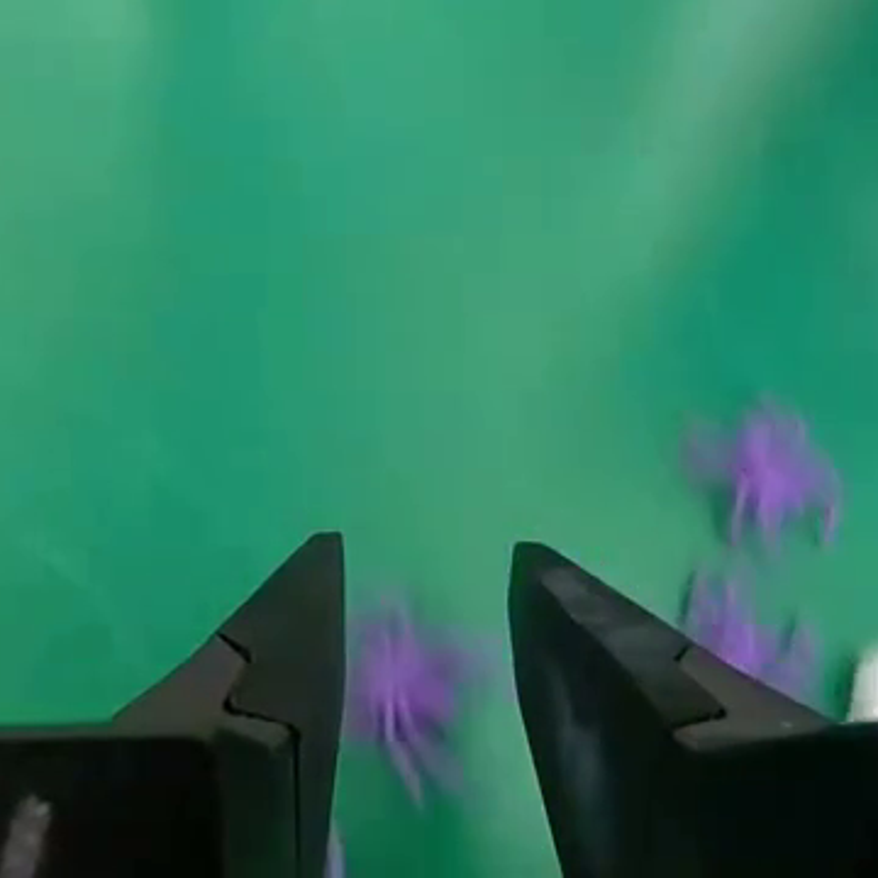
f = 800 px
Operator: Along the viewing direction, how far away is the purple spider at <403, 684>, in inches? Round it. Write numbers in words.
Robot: Six inches.
